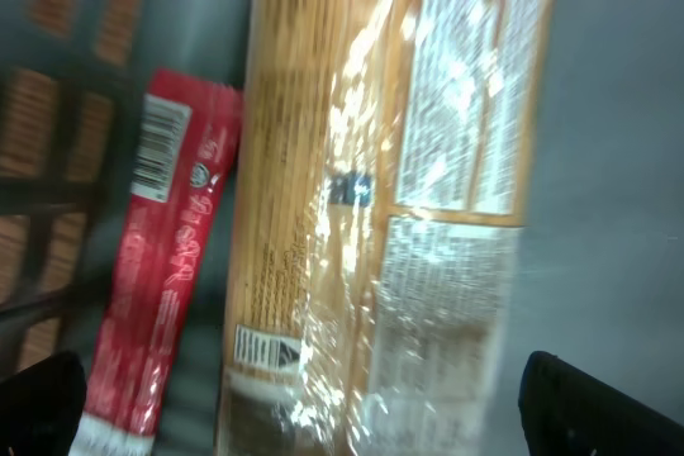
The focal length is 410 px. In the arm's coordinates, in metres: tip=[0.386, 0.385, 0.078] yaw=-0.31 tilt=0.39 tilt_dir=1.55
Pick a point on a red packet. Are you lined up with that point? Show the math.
Red packet: pixel (190, 120)
Spot straight below the gripper: (309, 313)
Gap right in the image ≈ -0.041 m
Gap up in the image ≈ 0.067 m
Image right, in the arm's axes = (cos(yaw), sin(yaw)) = (cos(-0.31), sin(-0.31)) = (0.952, -0.305)
Image up, in the arm's axes = (-sin(yaw), cos(yaw)) = (0.305, 0.952)
Move = gap right × image right + gap up × image up = -0.041 × (0.952, -0.305) + 0.067 × (0.305, 0.952) = (-0.019, 0.076) m
Goal = tip + move = (0.386, 0.385) + (-0.019, 0.076) = (0.367, 0.461) m
Distance to move = √((-0.019)² + 0.076²) = 0.078 m
Lined up (within 0.02 m)? 0.078 ≥ 0.02, so no
